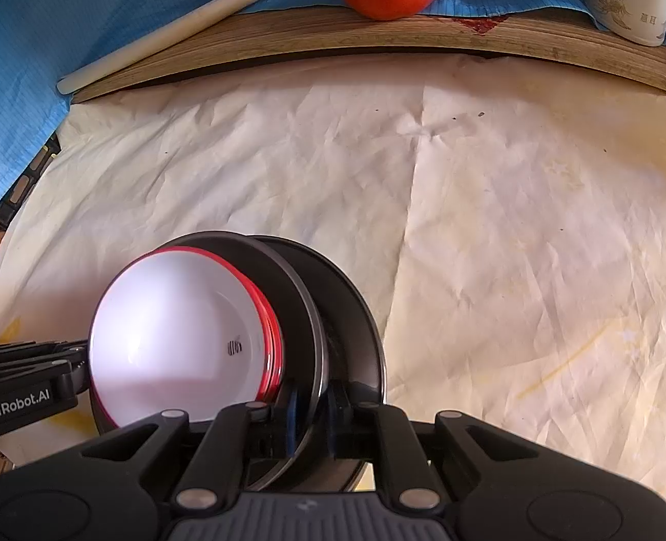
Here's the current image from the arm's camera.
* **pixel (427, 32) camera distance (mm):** 202
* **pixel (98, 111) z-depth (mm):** 333
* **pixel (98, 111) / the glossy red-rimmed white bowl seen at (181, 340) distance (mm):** 338
